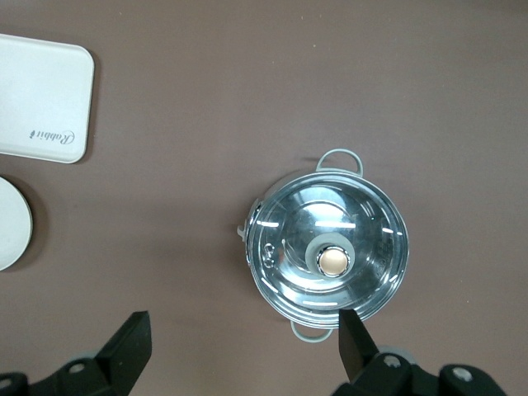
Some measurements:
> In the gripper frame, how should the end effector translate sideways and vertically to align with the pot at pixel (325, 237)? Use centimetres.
It's 9.7 cm to the right and 2.6 cm down.
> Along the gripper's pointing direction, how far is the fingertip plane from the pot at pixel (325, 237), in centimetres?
28.3 cm more.
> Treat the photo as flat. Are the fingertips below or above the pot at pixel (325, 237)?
In the photo, the fingertips are below the pot at pixel (325, 237).
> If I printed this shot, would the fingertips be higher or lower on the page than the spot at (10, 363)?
The fingertips are higher in the shot.
